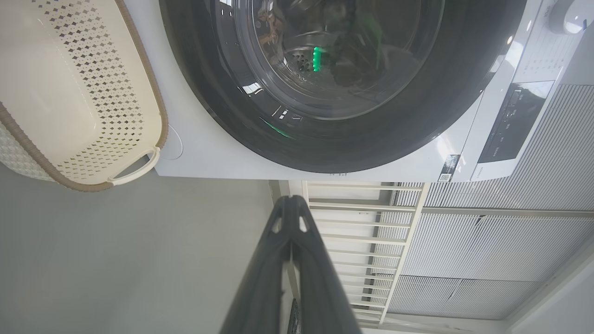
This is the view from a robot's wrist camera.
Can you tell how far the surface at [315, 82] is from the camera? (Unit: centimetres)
39.3 cm.
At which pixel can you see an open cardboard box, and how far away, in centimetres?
I'd need a view that shows the open cardboard box, and this one doesn't.
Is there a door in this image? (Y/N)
Y.
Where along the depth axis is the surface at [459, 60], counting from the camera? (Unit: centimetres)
29.0 cm.
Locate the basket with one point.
[116, 93]
